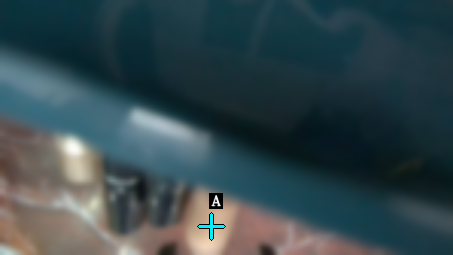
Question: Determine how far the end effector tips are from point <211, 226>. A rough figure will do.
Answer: 1 centimeter

